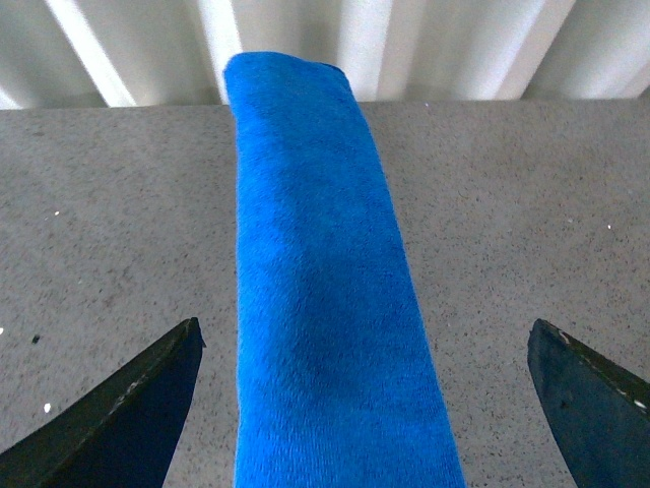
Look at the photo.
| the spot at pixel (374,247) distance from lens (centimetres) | 25.3 |
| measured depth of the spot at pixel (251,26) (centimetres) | 41.1 |
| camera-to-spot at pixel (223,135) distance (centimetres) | 47.3 |
